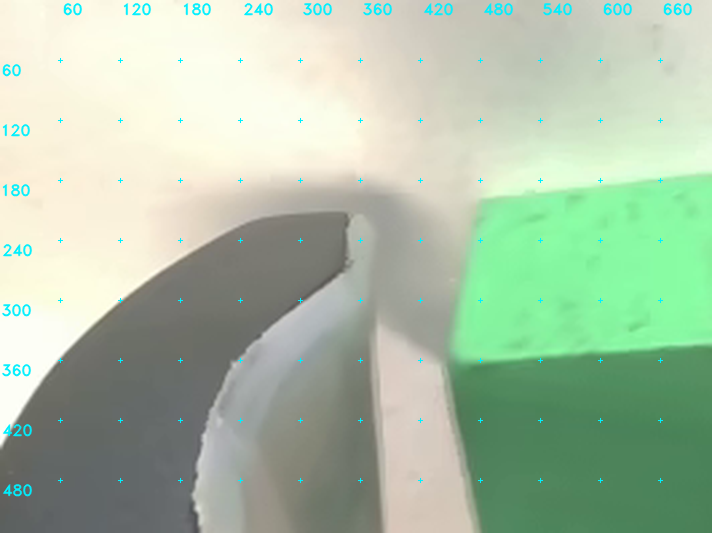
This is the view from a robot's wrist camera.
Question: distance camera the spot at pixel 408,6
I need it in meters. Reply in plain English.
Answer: Around 0.143 m.

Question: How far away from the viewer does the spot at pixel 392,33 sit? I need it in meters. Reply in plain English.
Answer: It's 0.146 m away.

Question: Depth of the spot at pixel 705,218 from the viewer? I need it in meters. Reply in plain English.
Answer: 0.135 m from the camera.

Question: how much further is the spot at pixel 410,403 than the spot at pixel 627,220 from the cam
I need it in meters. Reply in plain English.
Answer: Around 0.042 m, I think.

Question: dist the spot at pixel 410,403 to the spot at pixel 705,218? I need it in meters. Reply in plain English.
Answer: approx 0.064 m

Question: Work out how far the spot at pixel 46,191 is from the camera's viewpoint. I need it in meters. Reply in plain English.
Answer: About 0.170 m.

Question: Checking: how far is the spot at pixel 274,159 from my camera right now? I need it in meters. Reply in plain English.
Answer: The spot at pixel 274,159 sits about 0.159 m away.

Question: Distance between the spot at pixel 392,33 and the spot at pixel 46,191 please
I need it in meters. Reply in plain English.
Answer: It's about 0.063 m.

